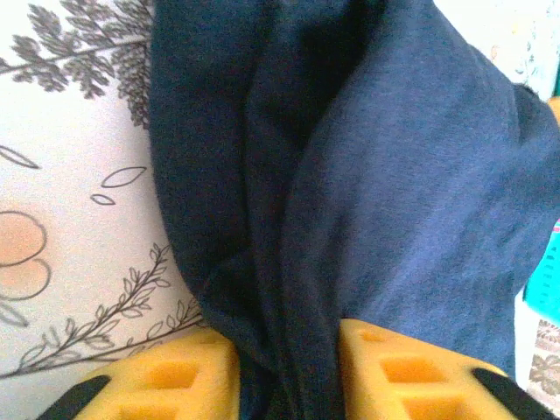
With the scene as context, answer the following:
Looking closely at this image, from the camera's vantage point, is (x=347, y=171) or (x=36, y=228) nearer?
(x=36, y=228)

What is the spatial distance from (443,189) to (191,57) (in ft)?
0.29

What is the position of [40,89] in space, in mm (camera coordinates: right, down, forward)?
(-42, -21, 58)

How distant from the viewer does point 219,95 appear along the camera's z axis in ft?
0.26

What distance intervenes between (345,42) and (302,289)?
0.217 ft

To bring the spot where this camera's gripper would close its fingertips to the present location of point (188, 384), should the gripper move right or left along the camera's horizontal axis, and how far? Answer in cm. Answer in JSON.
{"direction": "left", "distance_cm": 2.1}

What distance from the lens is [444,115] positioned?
10.5 cm

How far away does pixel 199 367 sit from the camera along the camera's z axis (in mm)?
69

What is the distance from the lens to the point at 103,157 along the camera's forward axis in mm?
67

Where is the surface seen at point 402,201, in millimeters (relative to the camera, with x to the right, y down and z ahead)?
(36, -3, 101)

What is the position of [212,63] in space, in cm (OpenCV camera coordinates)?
(-1.6, -3.3, 7.5)

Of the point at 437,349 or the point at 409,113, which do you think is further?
the point at 409,113

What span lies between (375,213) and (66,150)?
0.07 meters

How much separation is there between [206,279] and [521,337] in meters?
0.51

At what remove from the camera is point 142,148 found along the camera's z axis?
71mm

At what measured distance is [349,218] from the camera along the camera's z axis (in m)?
0.09

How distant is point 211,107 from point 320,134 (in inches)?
1.05

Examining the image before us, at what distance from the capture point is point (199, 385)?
2.42 inches

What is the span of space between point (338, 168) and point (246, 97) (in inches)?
1.10

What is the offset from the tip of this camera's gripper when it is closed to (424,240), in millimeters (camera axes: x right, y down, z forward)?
(46, -24, 21)

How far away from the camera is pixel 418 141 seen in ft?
0.33

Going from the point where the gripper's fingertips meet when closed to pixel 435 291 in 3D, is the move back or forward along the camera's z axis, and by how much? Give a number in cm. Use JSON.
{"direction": "forward", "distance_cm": 3.5}

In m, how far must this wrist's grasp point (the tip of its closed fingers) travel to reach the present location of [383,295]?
0.03

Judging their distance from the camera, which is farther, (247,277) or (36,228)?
(247,277)

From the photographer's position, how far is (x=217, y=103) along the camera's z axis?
0.256 ft
